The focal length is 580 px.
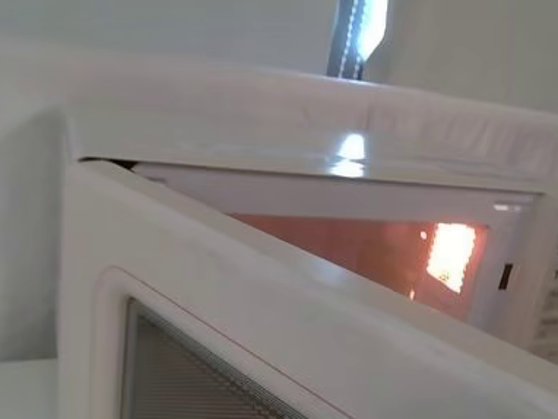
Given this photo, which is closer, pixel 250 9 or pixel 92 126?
pixel 92 126

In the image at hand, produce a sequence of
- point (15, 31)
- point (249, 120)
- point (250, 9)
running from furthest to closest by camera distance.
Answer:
1. point (250, 9)
2. point (15, 31)
3. point (249, 120)

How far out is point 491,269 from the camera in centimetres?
43.5

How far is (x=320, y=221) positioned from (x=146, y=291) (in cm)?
15.5

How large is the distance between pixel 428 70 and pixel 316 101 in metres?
0.386

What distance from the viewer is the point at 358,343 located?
0.185m

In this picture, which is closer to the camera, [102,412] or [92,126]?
[102,412]

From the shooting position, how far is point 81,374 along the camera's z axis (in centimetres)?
33.3

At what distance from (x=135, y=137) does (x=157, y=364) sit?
0.162 metres

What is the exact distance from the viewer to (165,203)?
0.264 meters

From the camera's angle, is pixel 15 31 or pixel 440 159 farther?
pixel 15 31

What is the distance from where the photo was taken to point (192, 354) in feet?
0.849

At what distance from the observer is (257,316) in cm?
21.8

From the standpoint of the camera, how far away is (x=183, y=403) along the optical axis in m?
0.269

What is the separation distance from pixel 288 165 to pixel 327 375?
19.8 cm

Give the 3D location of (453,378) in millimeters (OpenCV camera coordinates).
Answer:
(51, 50, 165)

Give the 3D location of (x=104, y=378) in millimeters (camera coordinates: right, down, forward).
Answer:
(-95, 93, 313)

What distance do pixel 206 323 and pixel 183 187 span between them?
0.108 m

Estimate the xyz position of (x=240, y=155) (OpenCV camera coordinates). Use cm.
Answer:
(-2.5, -3.4, 37.8)

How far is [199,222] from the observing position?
24.5 cm

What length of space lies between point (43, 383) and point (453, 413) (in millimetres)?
469

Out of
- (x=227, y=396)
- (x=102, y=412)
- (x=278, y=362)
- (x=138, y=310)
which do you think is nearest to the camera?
(x=278, y=362)

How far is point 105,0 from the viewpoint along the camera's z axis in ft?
2.597
